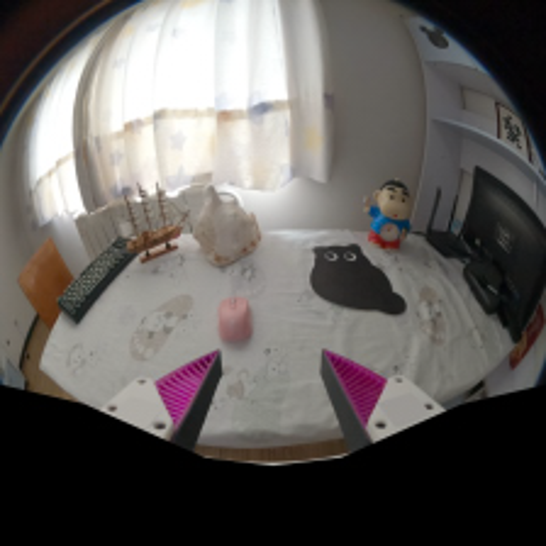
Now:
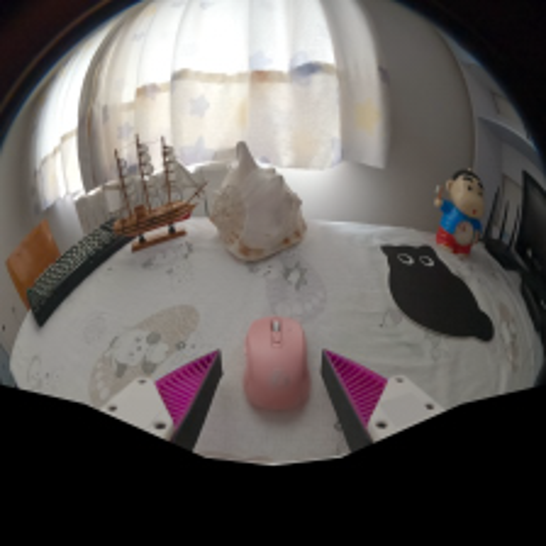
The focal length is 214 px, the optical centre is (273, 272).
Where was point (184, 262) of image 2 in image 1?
[179, 268]
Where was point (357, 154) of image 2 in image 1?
[306, 171]
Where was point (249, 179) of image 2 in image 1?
[217, 212]
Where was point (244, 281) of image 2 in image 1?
[218, 278]
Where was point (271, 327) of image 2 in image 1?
[231, 302]
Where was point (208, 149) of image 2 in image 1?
[187, 175]
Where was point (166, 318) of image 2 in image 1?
[174, 303]
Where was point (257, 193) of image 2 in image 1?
[222, 223]
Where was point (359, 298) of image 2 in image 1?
[287, 285]
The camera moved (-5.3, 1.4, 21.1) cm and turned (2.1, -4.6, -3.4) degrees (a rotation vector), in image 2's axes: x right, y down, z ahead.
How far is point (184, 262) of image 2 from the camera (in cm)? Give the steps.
Match in image 1: (179, 268)
Lens distortion: too large to triangulate
Estimated depth ≈ 35.8 cm
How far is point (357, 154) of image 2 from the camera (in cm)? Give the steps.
Match in image 1: (306, 171)
Lens distortion: too large to triangulate
Estimated depth ≈ 56.5 cm
